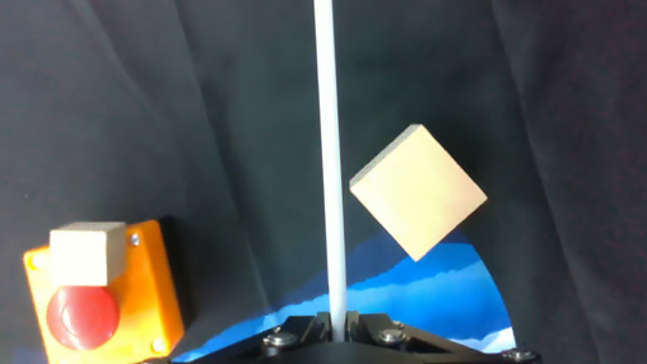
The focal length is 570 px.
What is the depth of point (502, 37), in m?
0.40
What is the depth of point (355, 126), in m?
0.40
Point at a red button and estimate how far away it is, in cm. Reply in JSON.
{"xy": [82, 309], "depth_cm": 31.7}
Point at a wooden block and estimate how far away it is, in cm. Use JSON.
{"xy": [418, 194], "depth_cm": 34.4}
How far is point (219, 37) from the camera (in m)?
0.40
